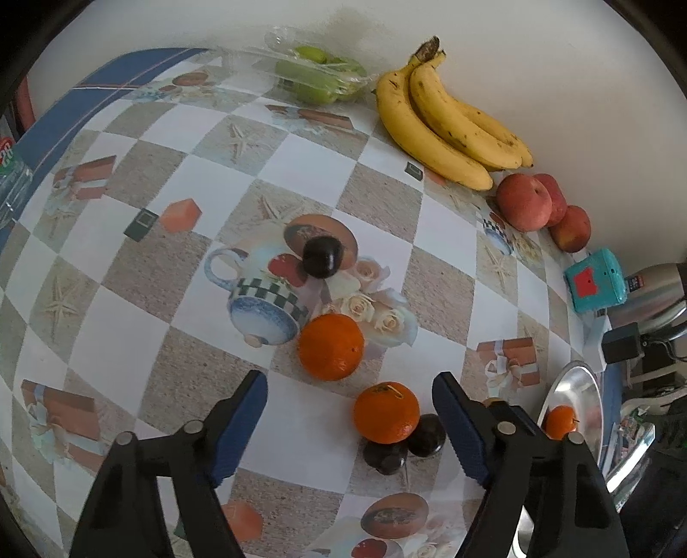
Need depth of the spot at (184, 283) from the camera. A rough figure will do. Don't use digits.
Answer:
one hundred forty-one millimetres
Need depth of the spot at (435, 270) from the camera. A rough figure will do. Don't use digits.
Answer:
two hundred three millimetres
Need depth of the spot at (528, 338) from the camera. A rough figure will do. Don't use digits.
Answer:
two hundred twenty-three millimetres
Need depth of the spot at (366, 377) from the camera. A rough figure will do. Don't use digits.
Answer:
one hundred sixty-two millimetres
